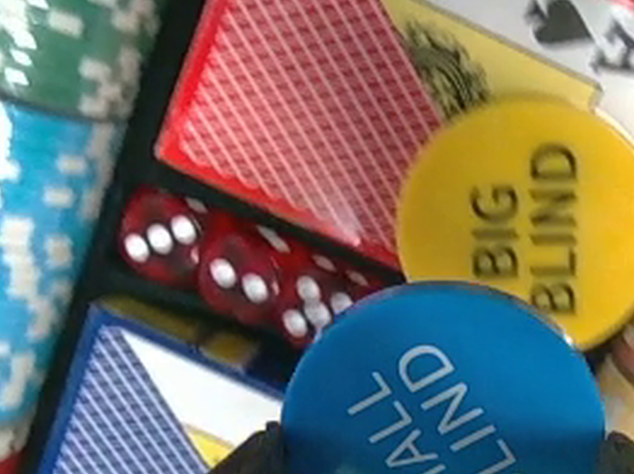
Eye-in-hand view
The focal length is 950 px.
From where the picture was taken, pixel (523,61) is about 17.4 cm away.
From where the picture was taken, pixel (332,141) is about 18.5 cm away.
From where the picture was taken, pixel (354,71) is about 18.1 cm away.
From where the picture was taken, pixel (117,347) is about 20.0 cm away.
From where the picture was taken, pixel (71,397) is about 20.5 cm away.
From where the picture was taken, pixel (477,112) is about 17.4 cm away.
